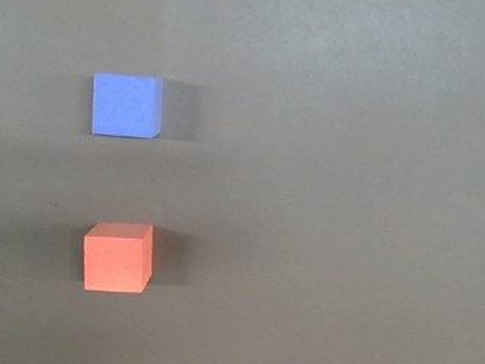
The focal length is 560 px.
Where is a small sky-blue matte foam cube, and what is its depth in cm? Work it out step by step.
Location: (127, 101)
Endpoints: (92, 103), (161, 108)
Size in pixels = √((161 − 92)² + (108 − 103)²) = 69 px
Real size ≈ 6.7 cm
Distance from the camera = focal length × real size / size in pixels = 560 × 6.7 / 69 = 54.4 cm
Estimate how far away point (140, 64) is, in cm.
60.1
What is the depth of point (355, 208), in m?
0.636
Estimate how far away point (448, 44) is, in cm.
59.9
